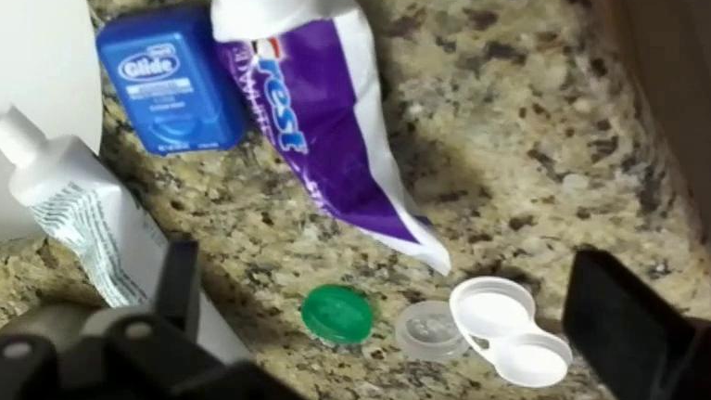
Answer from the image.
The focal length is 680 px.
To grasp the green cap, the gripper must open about 0.034 m.
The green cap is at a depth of 0.309 m.
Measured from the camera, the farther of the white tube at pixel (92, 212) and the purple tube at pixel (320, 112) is the white tube.
